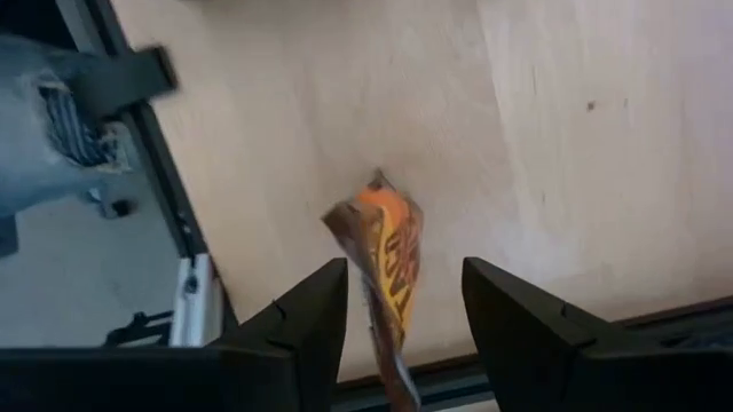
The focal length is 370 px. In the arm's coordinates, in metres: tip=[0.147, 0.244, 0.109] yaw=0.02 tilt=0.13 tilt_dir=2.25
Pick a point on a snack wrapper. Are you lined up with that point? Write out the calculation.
Snack wrapper: pixel (387, 247)
Going straight down, the gripper lands at: (403, 220)
Error right in the picture ≈ -0.006 m
Error up in the picture ≈ -0.007 m
Picture right, in the arm's axes = (cos(yaw), sin(yaw)) = (cos(0.02), sin(0.02)) = (1.000, 0.020)
Picture up, in the arm's axes = (-sin(yaw), cos(yaw)) = (-0.020, 1.000)
Move = error right · picture right + error up · picture up = -0.006 · (1.000, 0.020) + (-0.007) · (-0.020, 1.000) = (-0.006, -0.007) m
Goal = tip + move = (0.147, 0.244) + (-0.006, -0.007) = (0.141, 0.237) m
Distance to move = √((-0.006)² + (-0.007)²) = 0.009 m
Lined up (within 0.02 m)? 0.009 < 0.02, so yes
